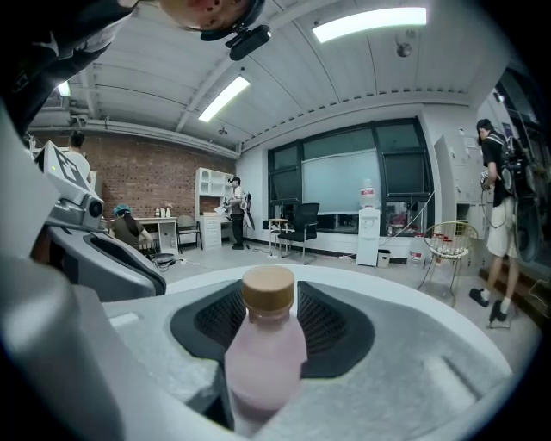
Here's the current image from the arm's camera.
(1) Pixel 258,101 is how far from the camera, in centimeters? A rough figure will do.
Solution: about 191 centimeters
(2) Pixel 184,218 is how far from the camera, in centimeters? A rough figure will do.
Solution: about 259 centimeters
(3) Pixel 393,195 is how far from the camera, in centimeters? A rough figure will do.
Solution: about 176 centimeters
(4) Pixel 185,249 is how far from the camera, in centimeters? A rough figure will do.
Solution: about 251 centimeters
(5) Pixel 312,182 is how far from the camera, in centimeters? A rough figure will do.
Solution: about 274 centimeters
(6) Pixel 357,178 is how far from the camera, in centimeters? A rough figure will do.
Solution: about 218 centimeters
